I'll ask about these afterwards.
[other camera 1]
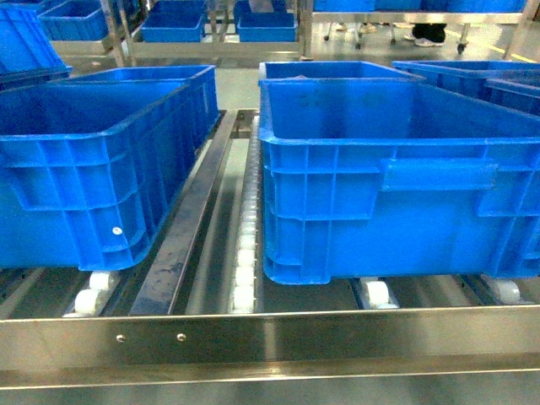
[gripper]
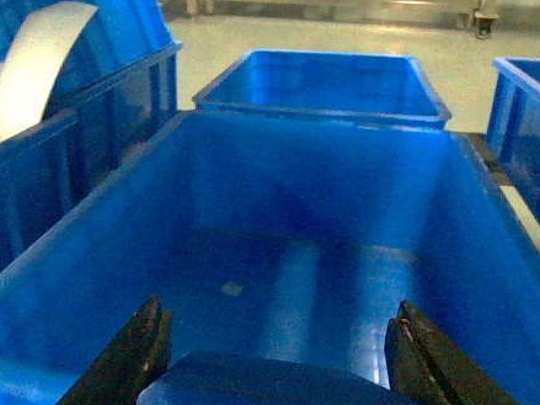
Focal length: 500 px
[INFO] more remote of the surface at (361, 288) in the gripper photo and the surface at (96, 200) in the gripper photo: surface at (361, 288) in the gripper photo
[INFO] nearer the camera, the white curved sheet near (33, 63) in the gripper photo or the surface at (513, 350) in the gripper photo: surface at (513, 350) in the gripper photo
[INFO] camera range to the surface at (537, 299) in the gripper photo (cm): 30
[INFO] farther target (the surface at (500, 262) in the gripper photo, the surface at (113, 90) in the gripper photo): surface at (113, 90) in the gripper photo
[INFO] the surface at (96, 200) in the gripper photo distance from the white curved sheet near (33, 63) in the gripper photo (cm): 27
